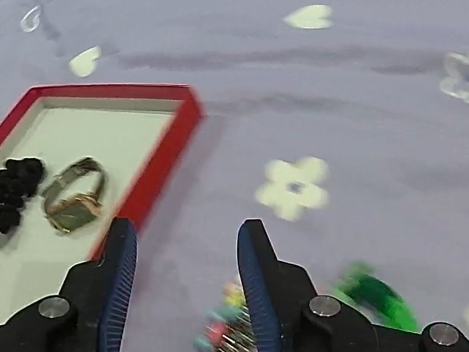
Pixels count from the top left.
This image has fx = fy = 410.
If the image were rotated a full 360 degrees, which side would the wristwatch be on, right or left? left
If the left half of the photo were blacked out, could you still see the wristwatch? no
